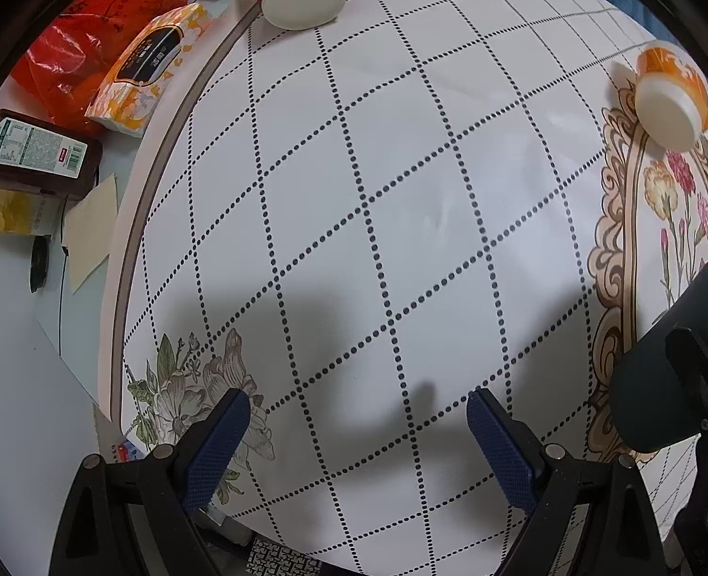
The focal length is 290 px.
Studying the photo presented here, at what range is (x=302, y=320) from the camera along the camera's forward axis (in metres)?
0.154

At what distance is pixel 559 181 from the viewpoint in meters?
0.127

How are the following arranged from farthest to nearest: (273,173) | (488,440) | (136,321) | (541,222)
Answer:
(136,321)
(273,173)
(541,222)
(488,440)

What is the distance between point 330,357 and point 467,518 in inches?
5.57

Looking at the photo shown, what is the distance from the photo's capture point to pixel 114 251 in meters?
0.187

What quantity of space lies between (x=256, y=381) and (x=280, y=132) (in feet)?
0.501

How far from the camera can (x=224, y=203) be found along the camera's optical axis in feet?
0.541

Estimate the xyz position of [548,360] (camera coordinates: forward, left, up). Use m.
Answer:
(0.129, -0.106, -0.038)

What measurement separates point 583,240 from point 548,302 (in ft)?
0.145

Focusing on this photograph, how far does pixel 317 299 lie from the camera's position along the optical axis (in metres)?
0.153

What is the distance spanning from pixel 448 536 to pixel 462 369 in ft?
0.410

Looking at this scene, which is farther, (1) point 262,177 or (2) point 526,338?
(1) point 262,177

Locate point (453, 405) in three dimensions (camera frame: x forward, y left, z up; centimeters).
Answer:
(13.8, -5.3, -6.2)

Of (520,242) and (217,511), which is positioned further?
(217,511)

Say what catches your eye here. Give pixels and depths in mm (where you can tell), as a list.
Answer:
- orange cup [670, 97]
- patterned worktop [402, 201]: 145 mm
- dark teal cup [661, 366]

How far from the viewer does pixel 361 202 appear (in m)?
0.149

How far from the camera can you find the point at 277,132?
159 millimetres

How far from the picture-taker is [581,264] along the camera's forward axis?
125 mm
